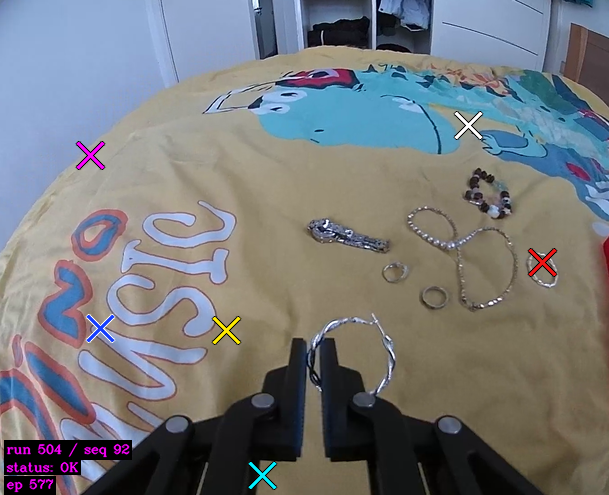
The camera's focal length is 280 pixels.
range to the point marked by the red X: 201 mm
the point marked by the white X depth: 392 mm
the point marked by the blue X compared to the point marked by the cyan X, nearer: the point marked by the cyan X
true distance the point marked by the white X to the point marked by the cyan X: 541 mm
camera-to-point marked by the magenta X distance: 512 mm
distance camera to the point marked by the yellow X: 185 mm
